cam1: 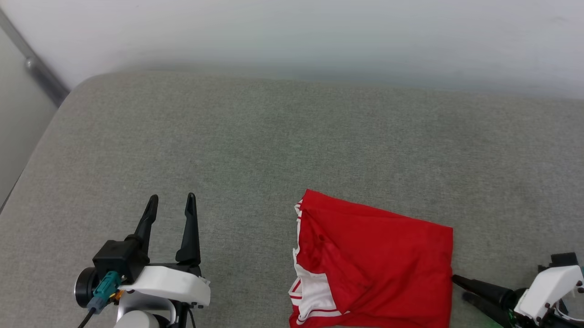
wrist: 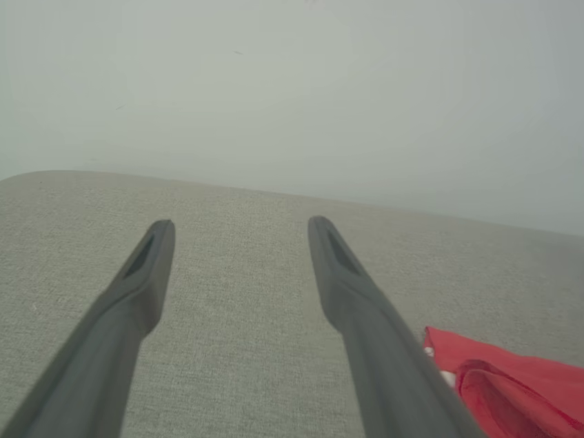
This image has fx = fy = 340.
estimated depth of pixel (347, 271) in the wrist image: 8.2 cm.
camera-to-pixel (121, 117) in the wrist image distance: 59.4 cm.
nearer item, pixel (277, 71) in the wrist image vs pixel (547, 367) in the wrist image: Pixel (547, 367) in the wrist image.
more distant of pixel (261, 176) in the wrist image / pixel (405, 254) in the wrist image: Pixel (261, 176) in the wrist image.
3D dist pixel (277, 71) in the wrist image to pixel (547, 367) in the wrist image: 50.7 cm.
